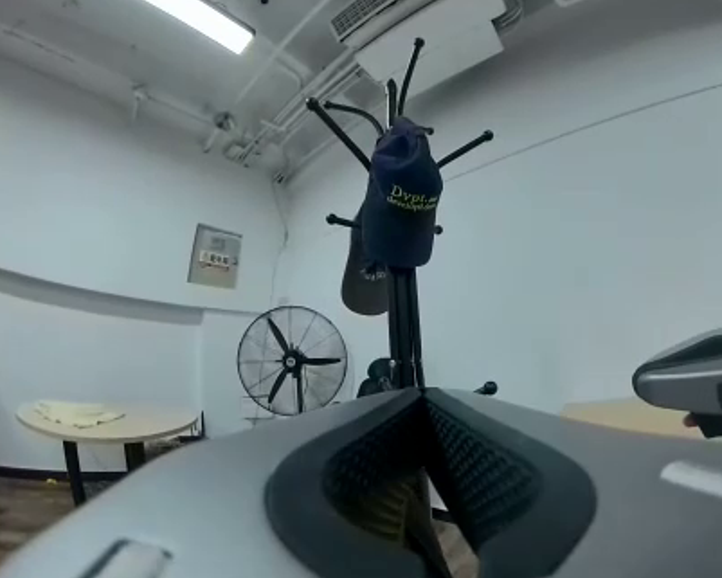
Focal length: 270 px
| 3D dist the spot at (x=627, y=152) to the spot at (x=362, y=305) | 147 centimeters |
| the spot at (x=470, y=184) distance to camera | 147 centimeters |
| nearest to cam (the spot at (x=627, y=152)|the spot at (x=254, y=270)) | The spot at (x=627, y=152) |
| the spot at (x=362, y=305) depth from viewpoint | 64 centimeters |
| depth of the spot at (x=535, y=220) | 118 centimeters |
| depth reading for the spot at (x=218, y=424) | 220 centimeters |
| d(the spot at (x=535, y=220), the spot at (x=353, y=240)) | 108 centimeters |
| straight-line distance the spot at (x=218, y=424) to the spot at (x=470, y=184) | 271 centimeters |
